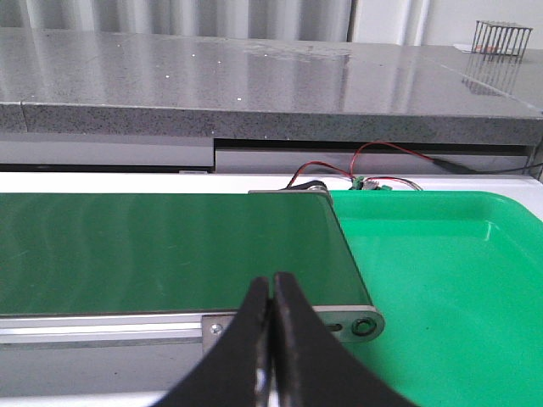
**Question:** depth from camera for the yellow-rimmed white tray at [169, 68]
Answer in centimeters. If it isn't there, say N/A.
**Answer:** N/A

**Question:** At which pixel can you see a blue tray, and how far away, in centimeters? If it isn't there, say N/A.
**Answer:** N/A

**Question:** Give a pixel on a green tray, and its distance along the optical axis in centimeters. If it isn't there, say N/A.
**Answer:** [441, 281], 39.1 cm

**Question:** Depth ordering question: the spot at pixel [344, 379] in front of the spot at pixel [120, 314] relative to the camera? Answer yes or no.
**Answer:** yes

